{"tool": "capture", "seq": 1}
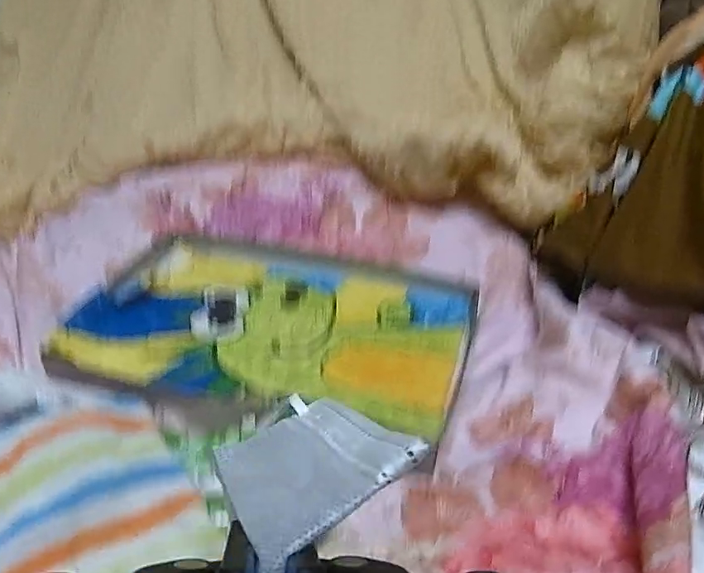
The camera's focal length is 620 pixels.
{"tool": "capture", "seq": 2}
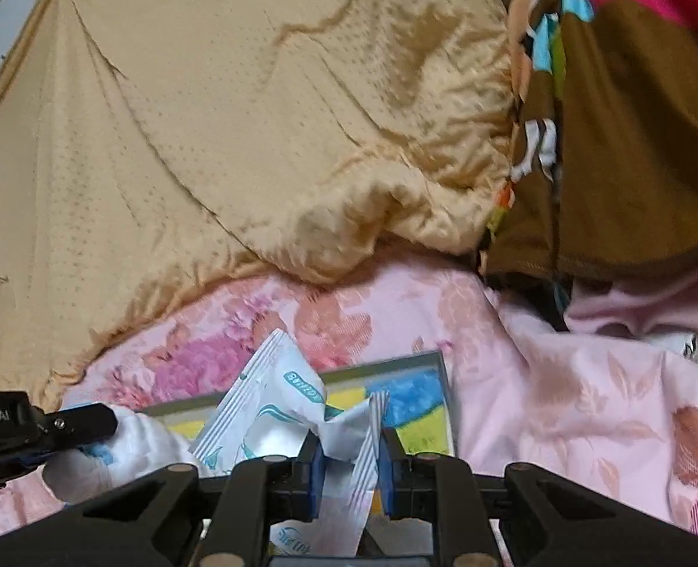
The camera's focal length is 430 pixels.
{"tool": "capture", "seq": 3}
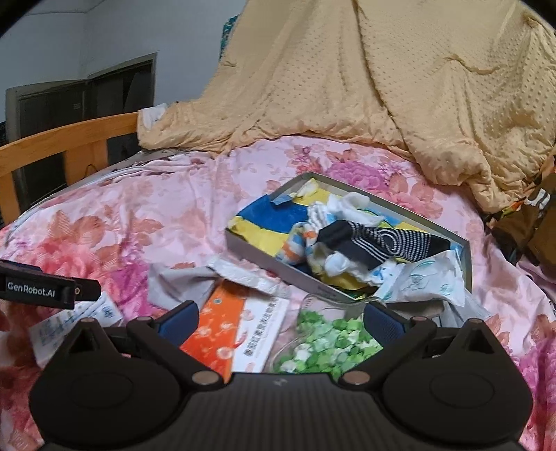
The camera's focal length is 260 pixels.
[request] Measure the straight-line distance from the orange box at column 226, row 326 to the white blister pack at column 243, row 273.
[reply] Roughly 5.2 cm.
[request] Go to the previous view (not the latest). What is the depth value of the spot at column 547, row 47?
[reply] Roughly 32.2 cm.
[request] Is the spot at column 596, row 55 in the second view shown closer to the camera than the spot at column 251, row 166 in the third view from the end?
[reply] Yes.
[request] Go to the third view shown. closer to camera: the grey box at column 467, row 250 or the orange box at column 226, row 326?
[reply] The orange box.
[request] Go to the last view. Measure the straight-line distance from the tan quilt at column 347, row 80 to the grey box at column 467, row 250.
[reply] Roughly 54.5 cm.
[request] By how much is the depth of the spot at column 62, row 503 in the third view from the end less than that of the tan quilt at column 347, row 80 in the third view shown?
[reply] 34.3 cm.
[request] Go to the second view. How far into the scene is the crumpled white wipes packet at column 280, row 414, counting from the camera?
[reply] Roughly 15.4 cm.
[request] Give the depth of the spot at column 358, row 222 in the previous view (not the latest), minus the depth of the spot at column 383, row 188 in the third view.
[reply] -7.7 cm.
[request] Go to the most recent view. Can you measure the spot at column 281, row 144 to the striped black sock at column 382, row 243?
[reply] Roughly 40.4 cm.
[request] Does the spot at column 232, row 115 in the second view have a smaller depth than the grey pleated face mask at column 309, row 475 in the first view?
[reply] No.
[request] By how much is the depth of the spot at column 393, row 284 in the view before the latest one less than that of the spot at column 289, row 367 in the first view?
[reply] 8.9 cm.
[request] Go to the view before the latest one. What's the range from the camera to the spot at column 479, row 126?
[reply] Roughly 40.5 cm.
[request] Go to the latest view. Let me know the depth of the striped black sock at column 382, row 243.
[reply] Roughly 29.2 cm.
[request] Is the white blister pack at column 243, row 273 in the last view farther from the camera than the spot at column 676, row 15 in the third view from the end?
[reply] No.
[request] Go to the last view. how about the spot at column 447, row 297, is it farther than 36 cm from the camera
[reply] No.
